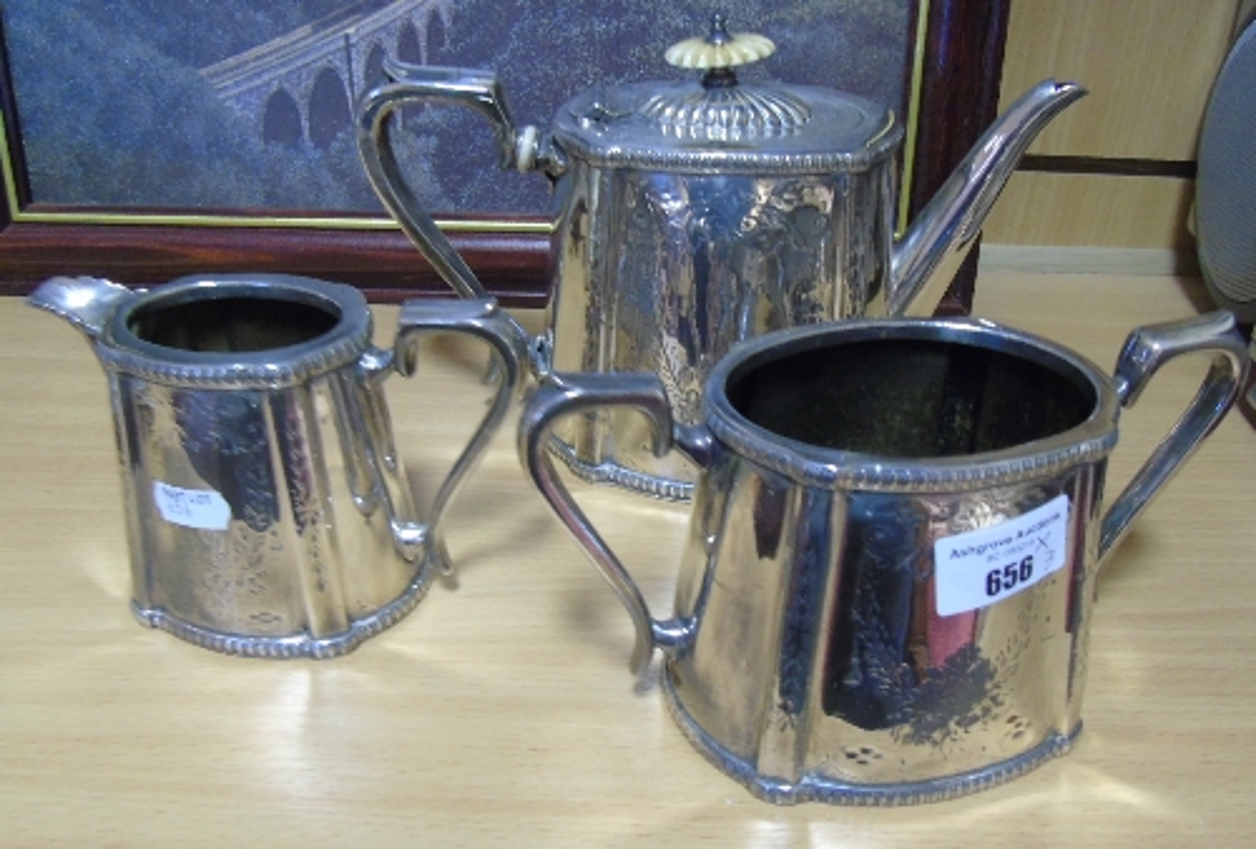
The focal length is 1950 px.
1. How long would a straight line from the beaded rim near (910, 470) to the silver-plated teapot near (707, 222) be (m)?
0.184 m
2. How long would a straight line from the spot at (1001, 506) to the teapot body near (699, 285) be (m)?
0.189 m
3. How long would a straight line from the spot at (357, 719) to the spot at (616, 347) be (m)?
0.185 m
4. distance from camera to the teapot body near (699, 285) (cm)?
71.5 cm
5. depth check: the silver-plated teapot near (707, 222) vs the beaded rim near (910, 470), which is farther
The silver-plated teapot
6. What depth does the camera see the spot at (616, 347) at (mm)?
740 mm
